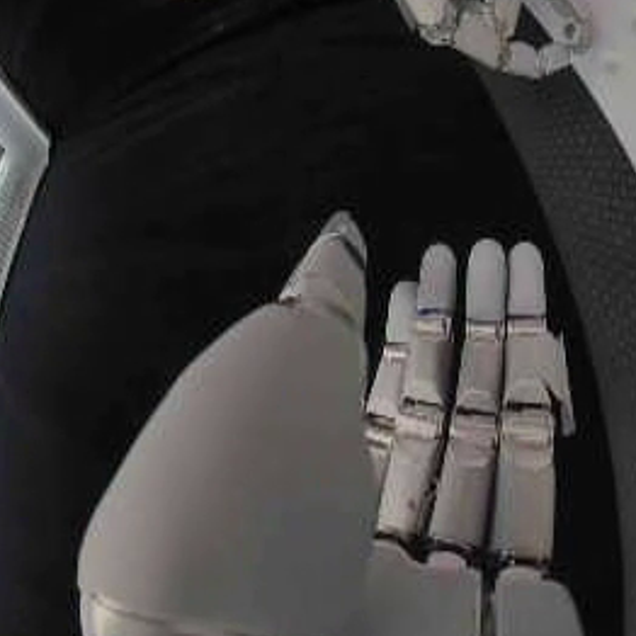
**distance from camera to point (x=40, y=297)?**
The depth is 935 mm.

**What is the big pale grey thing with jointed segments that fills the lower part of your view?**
It is a robotic hand with jointed fingers and a thumb.

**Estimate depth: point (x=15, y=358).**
Maybe 888 mm.

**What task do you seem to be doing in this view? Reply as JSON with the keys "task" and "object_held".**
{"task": "unclear, perhaps waiting or getting ready to reach", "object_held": null}

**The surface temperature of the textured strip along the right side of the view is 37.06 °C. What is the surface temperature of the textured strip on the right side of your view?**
The textured strip's surface temperature is 37.06 °C.

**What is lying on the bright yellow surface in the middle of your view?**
The surface in the middle isn't yellow but black, and nothing can be seen lying on it there.

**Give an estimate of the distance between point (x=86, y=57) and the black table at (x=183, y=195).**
1027 mm

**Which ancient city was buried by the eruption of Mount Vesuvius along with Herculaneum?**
Pompeii

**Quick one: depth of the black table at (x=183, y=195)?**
794 mm or so.

